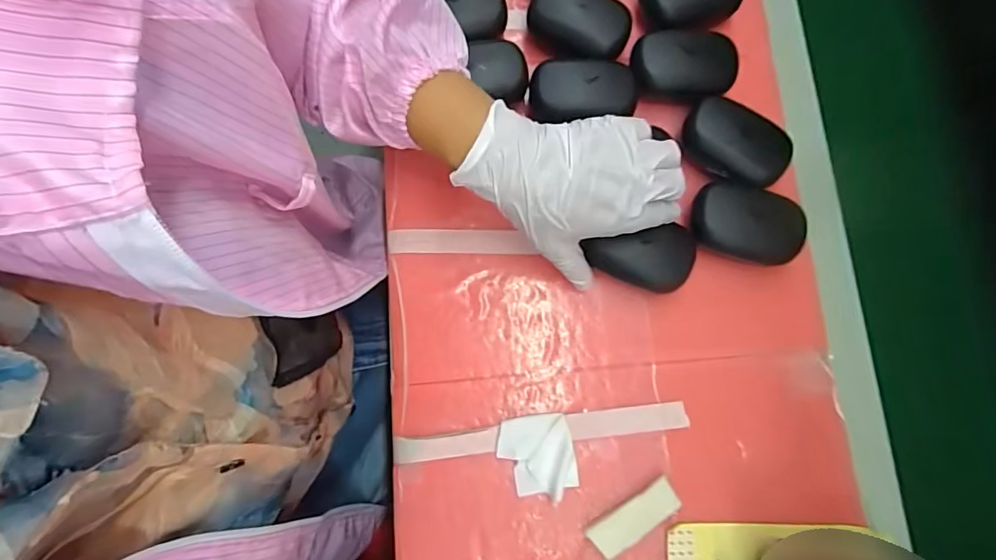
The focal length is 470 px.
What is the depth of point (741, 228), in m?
0.342
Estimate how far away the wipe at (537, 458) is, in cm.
34.0
